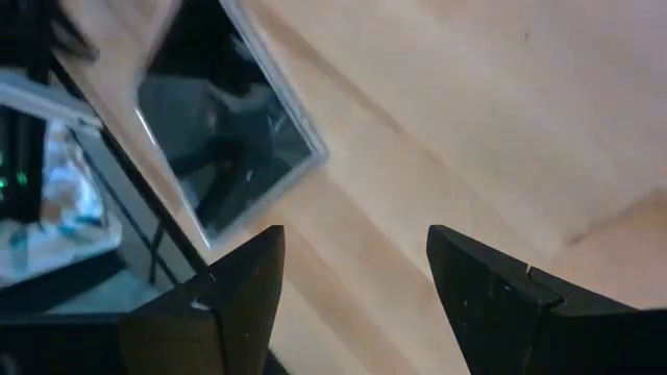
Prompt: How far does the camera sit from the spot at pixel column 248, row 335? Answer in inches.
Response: The spot at pixel column 248, row 335 appears at a camera distance of 2.8 in.

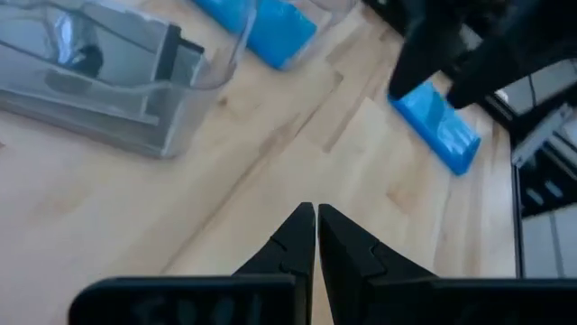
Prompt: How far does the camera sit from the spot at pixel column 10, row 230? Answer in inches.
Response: The spot at pixel column 10, row 230 appears at a camera distance of 7.4 in.

